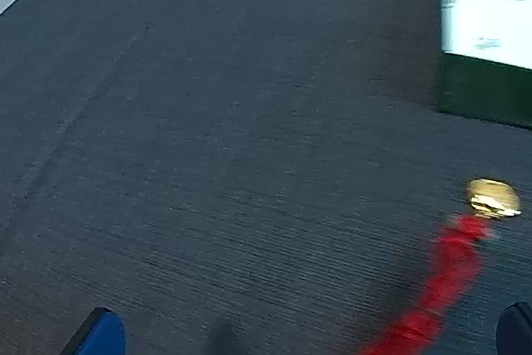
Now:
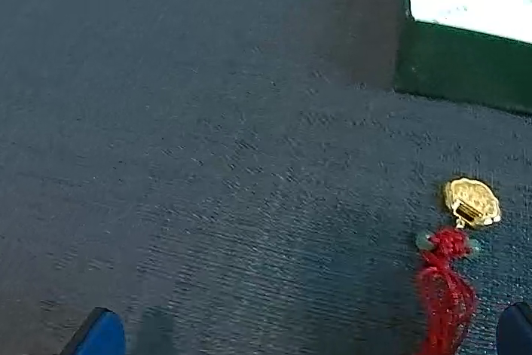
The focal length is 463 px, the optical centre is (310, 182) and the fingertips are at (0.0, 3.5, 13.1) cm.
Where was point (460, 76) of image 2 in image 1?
[488, 100]
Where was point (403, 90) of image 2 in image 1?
[438, 110]
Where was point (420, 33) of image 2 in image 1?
[456, 64]
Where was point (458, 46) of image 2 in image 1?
[488, 75]
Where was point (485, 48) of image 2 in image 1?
[511, 77]
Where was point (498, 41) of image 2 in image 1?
[523, 72]
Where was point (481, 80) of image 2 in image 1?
[505, 103]
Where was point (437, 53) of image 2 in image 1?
[469, 81]
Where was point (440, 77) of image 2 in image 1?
[470, 100]
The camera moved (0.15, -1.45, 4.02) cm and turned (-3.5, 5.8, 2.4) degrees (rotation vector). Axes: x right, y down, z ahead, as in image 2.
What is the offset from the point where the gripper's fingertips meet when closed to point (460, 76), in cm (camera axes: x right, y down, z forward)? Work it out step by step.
Match in image 1: (488, 100)
Lens distortion: too large to triangulate
Estimated depth: about 16.3 cm
Right of the camera: about 5.6 cm
Down from the camera: about -4.0 cm
From the fingertips = (right, down, depth) - fingertips = (5.6, -4.0, 16.3) - (0.0, 3.5, 13.1) = (5.6, -7.5, 3.2) cm
Between the fingers? no
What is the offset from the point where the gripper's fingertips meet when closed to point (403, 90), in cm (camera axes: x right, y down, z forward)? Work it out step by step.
Match in image 1: (438, 110)
Lens distortion: too large to triangulate
Estimated depth: about 17.6 cm
Right of the camera = (x - centre x) * depth / focal length = (403 - 310) * 17.6 / 463 = 3.5 cm
Down from the camera = (y - centre y) * depth / focal length = (90 - 182) * 17.6 / 463 = -3.5 cm
From the fingertips = (right, down, depth) - fingertips = (3.5, -3.5, 17.6) - (0.0, 3.5, 13.1) = (3.5, -7.0, 4.5) cm
Between the fingers? no
